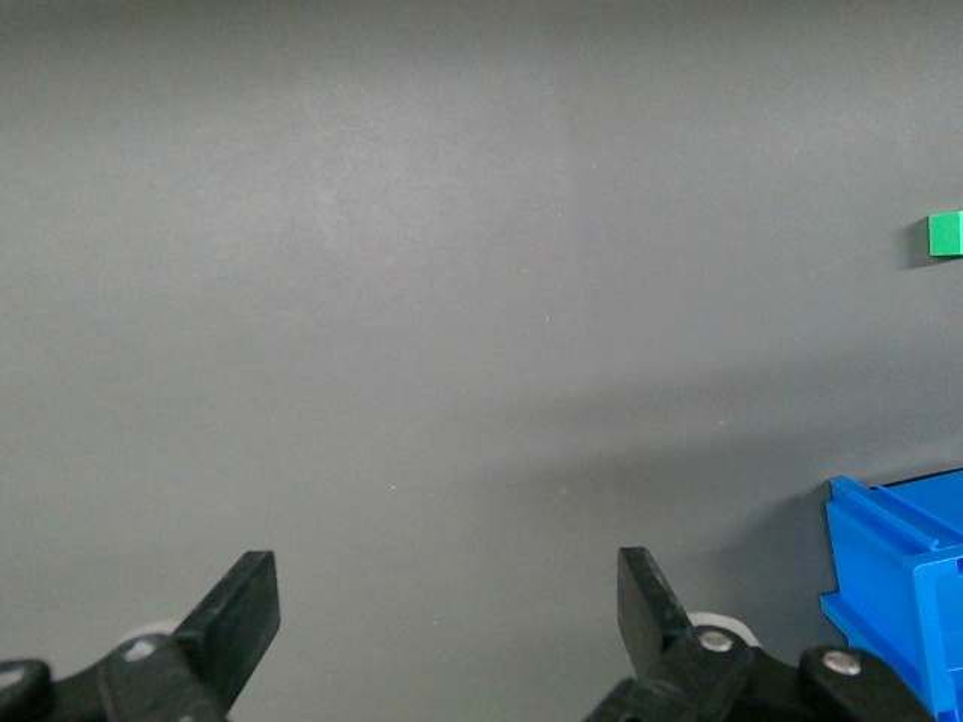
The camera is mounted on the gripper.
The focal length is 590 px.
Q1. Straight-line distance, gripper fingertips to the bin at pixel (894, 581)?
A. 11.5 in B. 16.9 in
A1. B.

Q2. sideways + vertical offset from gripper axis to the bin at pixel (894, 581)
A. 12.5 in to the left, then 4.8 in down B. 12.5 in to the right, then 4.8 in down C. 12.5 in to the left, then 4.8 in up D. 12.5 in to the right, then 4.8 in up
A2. B.

